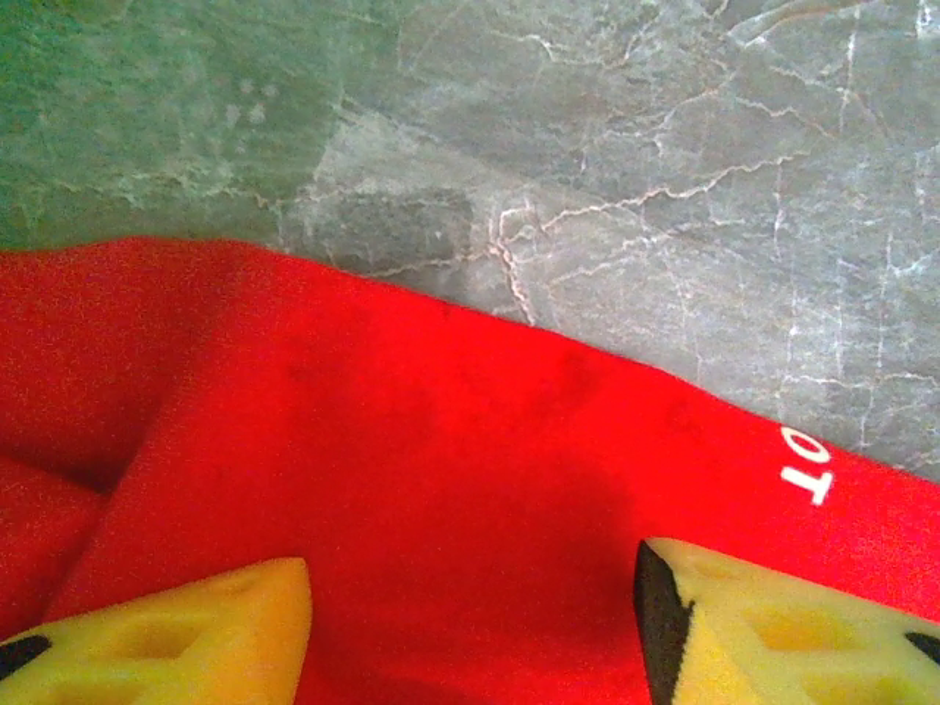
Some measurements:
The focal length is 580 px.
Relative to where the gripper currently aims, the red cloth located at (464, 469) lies 0.0 inches left and 0.6 inches up.
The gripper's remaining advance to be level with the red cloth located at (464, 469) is 0.3 inches.
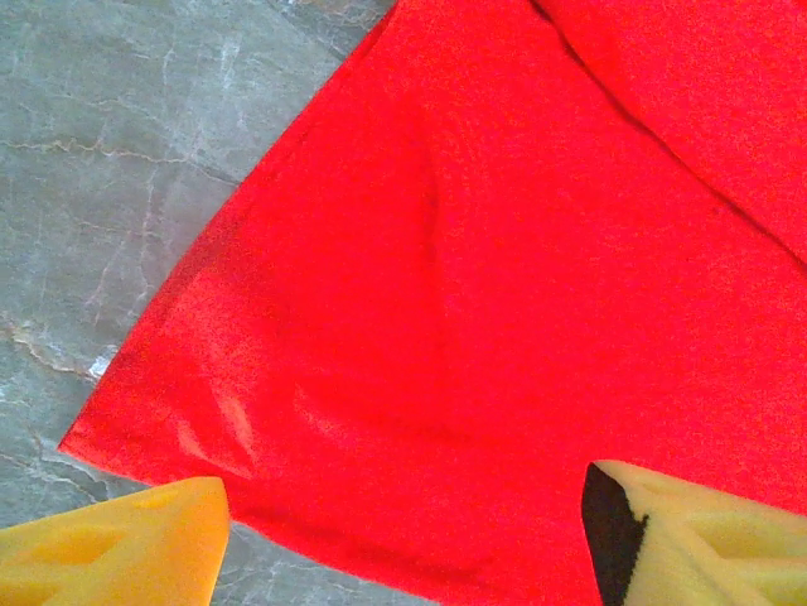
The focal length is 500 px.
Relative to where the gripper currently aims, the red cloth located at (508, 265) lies 1.4 inches right and 0.4 inches up.
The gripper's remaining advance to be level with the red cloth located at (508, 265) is 3.6 inches.
